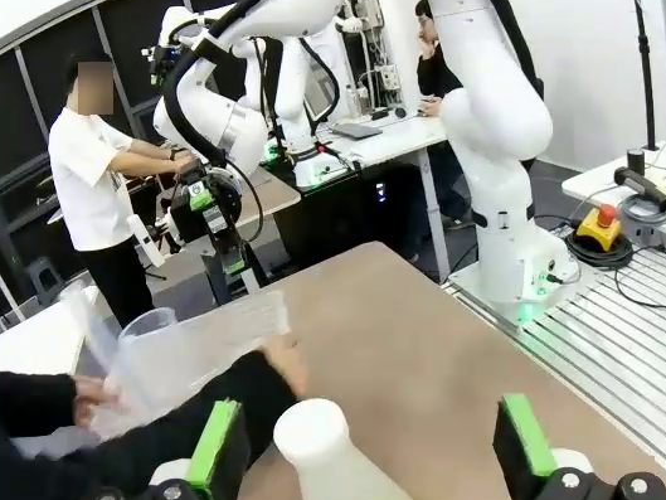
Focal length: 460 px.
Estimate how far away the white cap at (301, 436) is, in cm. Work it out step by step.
Actual span ≈ 5.1 cm
Edges: (279, 450), (342, 413)
Span in the image = √((342 - 279)² + (450 - 413)²) = 73 px
Distance = focal length · actual span / span in the image = 460 · 5.1 / 73 = 32.1 cm
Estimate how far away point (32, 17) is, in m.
2.463
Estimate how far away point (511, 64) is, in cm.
61.7
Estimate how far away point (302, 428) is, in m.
0.303
